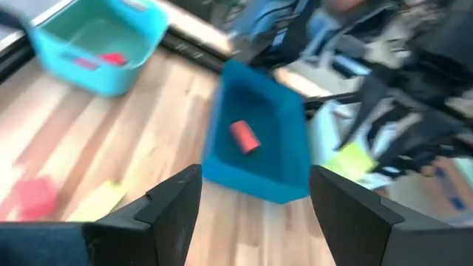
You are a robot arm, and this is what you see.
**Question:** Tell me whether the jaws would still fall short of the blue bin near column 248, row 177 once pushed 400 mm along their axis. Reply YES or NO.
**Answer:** NO.

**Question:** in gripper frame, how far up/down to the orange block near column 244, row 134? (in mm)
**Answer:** down by 95

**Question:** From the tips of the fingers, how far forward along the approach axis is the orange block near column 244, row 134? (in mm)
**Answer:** 324

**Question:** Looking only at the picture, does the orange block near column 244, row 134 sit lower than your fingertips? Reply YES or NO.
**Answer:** NO.

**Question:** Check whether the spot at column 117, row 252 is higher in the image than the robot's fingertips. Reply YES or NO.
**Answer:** NO.

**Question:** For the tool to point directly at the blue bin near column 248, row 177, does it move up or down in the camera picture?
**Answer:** down

